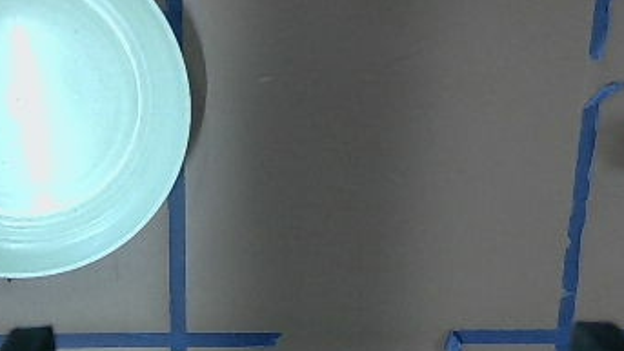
sideways offset the plate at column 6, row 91 vs gripper
I need it in centimeters.
15.5 to the left
How far forward must the end effector still travel before its fingertips come level with the plate? I need it in centimeters. Just the number.
32.0
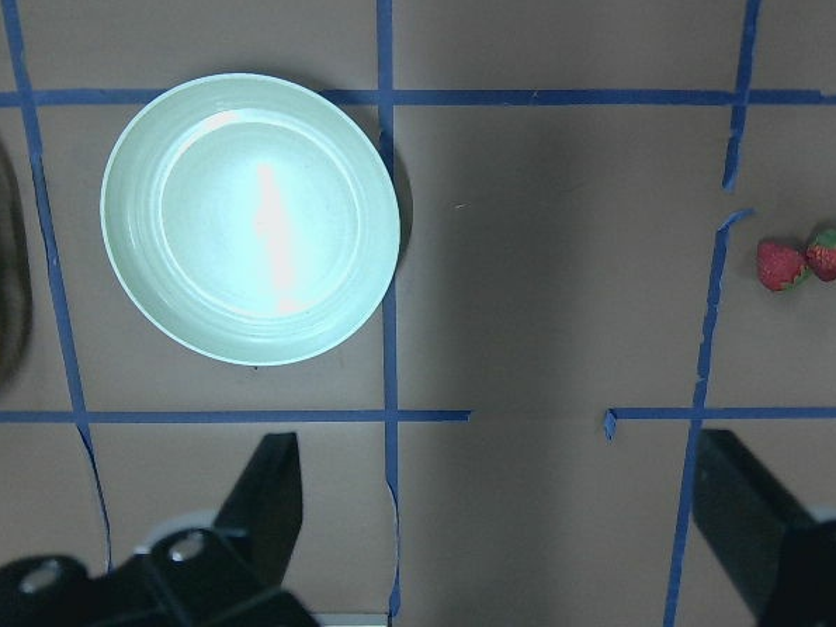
sideways offset the plate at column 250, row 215 vs gripper
I need it in centimeters.
15.5 to the left
How far forward must the end effector still travel before its fingertips come level with the plate? I need it in centimeters. Just the number.
30.4
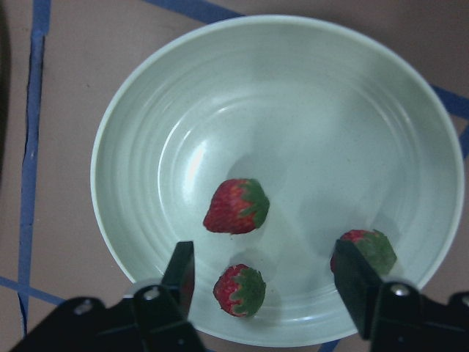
sideways offset the plate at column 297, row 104 vs gripper
I need it in centimeters.
1.7 to the right
How far forward must the end effector still travel before its fingertips come level with the plate? I need it in centimeters. Just the number.
3.5
